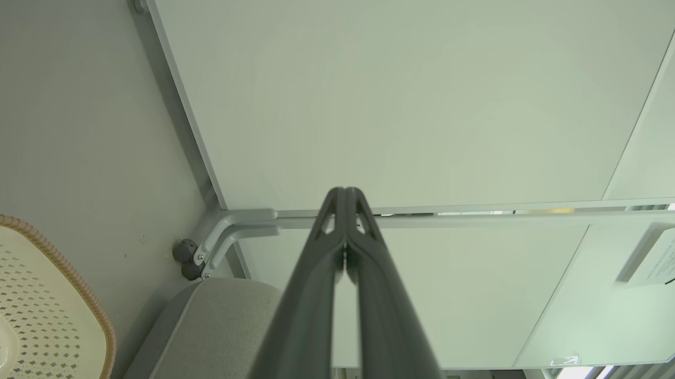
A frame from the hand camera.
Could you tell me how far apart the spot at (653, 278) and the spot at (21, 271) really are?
169.5 centimetres

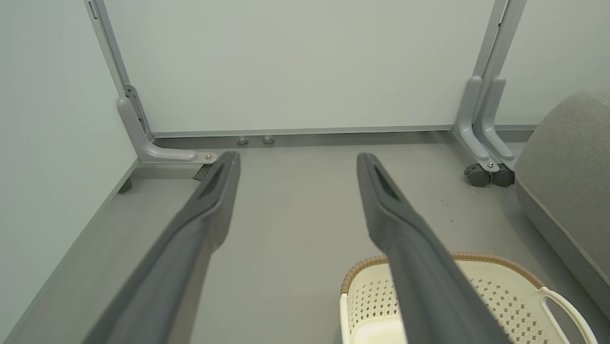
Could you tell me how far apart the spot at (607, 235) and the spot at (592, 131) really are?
17.0 centimetres

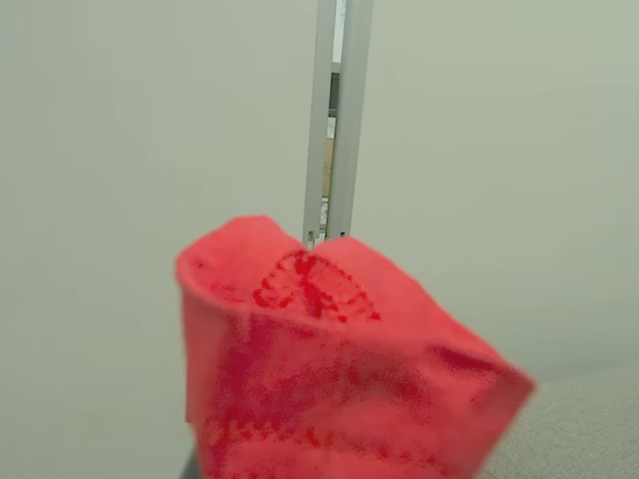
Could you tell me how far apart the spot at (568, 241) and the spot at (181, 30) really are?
84.9 centimetres

